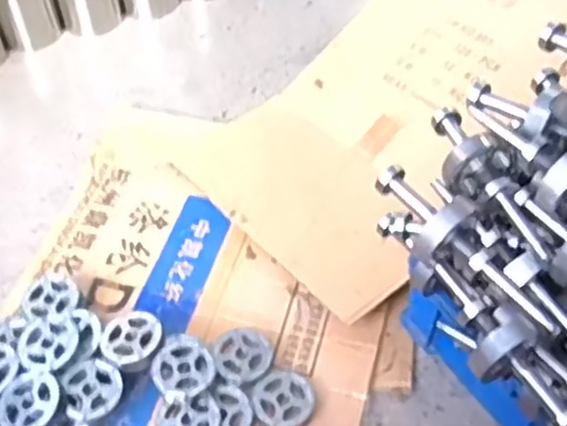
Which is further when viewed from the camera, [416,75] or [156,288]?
[416,75]

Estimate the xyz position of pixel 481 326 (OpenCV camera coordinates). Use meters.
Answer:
(0.194, 0.111, 0.703)

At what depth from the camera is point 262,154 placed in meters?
1.183

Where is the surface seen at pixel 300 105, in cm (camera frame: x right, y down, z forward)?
(2.9, -18.4, 123.7)

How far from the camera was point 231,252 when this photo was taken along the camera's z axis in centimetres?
107.4

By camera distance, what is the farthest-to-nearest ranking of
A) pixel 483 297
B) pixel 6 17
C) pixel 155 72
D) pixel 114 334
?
pixel 155 72, pixel 6 17, pixel 114 334, pixel 483 297

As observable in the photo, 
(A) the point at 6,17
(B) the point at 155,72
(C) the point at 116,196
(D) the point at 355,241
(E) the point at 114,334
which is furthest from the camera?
(B) the point at 155,72

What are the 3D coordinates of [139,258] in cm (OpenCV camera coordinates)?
(-21.5, 6.8, 107.9)

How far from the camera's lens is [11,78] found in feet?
4.722

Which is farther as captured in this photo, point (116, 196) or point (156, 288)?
point (116, 196)

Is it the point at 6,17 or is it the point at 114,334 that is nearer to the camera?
the point at 114,334

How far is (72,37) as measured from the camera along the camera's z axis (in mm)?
1477

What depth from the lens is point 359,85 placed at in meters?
1.219

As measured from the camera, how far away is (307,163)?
1157mm

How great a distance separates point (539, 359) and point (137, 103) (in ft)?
2.730

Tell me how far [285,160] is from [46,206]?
0.394m

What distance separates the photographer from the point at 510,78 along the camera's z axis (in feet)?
3.548

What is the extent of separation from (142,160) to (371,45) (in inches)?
17.50

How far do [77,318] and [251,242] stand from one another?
0.277 metres

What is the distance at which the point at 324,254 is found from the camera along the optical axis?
1030 millimetres

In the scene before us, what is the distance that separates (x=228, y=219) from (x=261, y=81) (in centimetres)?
36.1

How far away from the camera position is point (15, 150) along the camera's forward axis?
1449 mm

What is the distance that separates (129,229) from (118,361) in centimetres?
26.7
